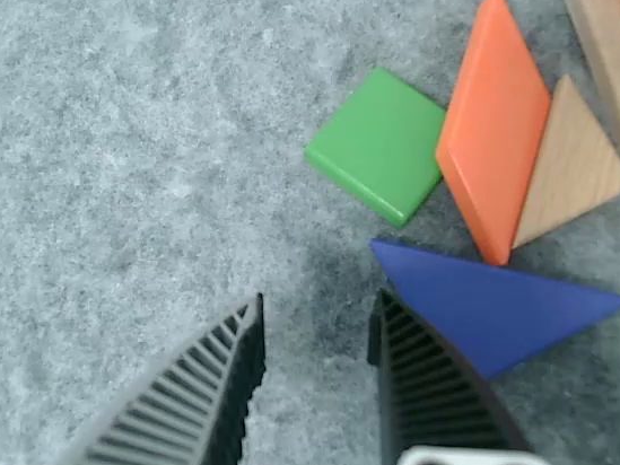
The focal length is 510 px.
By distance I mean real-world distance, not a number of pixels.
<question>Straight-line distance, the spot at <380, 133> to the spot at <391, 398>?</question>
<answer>roughly 6.9 cm</answer>
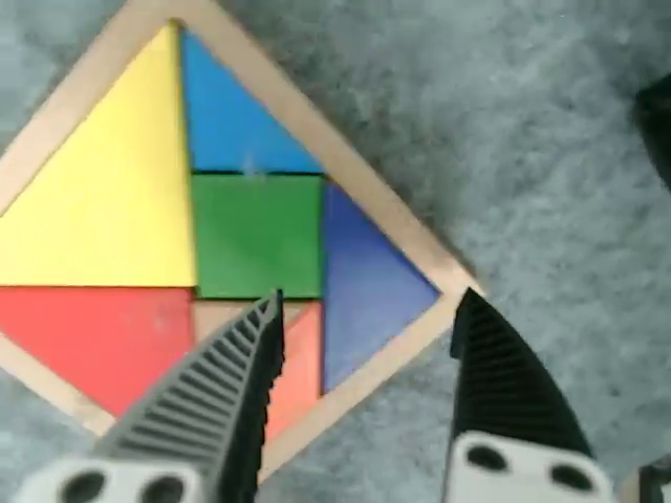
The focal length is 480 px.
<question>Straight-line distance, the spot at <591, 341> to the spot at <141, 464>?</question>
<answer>roughly 13.6 cm</answer>
